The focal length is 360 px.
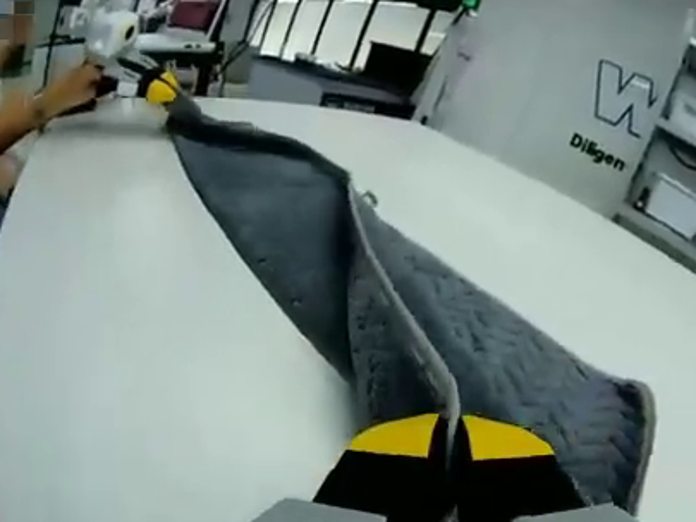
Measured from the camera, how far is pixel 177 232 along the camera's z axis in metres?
0.283

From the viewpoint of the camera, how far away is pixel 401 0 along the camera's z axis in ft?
11.932

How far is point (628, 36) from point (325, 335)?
2905 millimetres

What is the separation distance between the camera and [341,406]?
0.183 meters

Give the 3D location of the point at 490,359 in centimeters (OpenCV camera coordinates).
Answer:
(9.4, 6.9, 22.7)

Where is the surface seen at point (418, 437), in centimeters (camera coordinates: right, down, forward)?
(1.7, 5.0, 9.2)

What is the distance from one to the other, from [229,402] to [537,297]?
0.299 metres

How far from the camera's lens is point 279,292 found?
0.813ft

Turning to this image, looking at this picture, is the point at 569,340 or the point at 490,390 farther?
the point at 569,340

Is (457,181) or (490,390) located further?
(457,181)

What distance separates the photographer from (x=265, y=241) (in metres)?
0.293

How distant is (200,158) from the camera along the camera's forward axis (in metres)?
0.414

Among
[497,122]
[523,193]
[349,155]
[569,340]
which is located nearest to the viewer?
[569,340]

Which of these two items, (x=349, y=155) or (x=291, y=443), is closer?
(x=291, y=443)

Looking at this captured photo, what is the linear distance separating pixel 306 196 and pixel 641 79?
105.28 inches

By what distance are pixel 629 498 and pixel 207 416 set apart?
8.79 inches

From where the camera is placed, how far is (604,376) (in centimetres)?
22.2

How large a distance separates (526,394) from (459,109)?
2.904 meters

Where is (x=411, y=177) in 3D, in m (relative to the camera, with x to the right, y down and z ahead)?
(0.101, -0.136, 0.575)

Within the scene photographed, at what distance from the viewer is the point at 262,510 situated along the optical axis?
0.124m

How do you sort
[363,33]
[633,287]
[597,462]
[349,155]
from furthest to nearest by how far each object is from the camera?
[363,33]
[349,155]
[633,287]
[597,462]

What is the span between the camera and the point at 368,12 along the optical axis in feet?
13.217

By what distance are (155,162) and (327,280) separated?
0.963 feet
